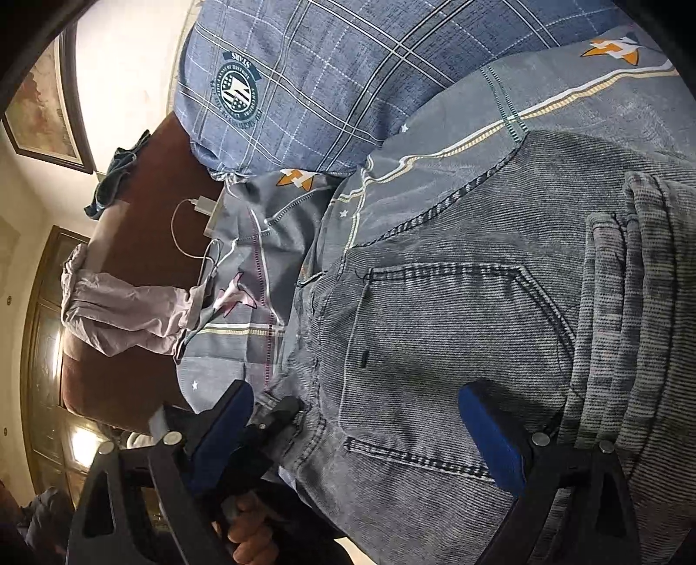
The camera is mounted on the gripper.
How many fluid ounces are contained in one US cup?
Eight fluid ounces
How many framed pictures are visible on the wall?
One
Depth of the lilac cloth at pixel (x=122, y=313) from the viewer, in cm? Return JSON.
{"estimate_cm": 43.6}
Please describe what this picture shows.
A gripper with blue-padded jaws is positioned over a dark grey garment lying on a patterned bed, with a pillow, a draped cloth and a framed picture also in view.
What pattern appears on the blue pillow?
A plaid pattern
